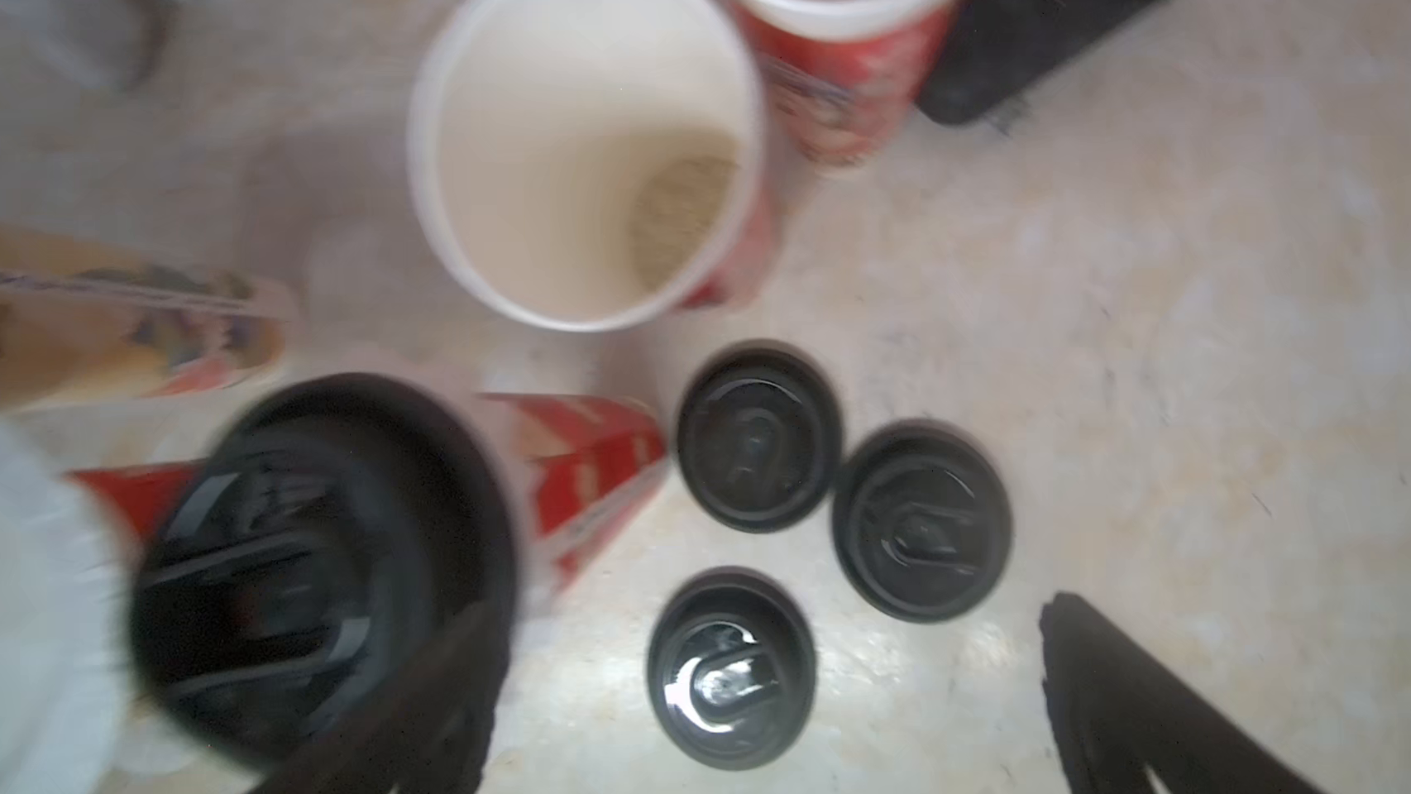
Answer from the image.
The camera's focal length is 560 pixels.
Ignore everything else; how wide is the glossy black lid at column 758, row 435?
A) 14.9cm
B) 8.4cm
B)
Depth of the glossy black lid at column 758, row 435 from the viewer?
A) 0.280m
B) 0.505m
A)
